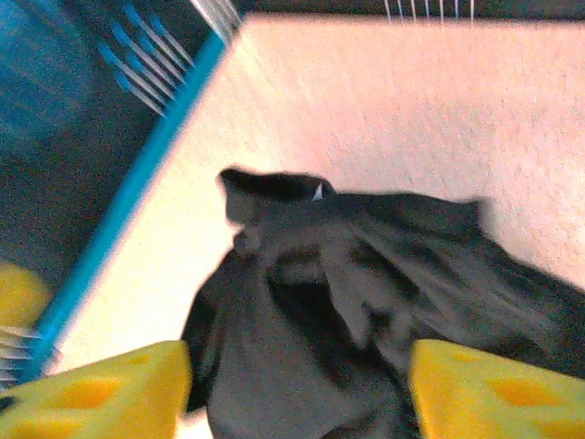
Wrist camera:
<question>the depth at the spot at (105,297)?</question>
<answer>~0.540 m</answer>
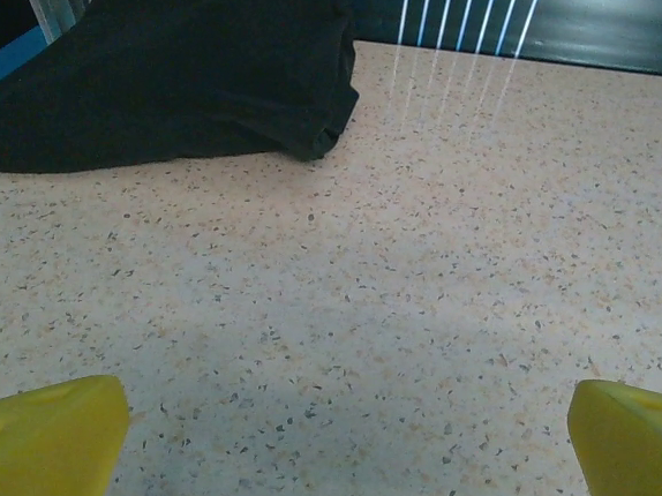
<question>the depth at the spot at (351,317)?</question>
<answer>~0.205 m</answer>
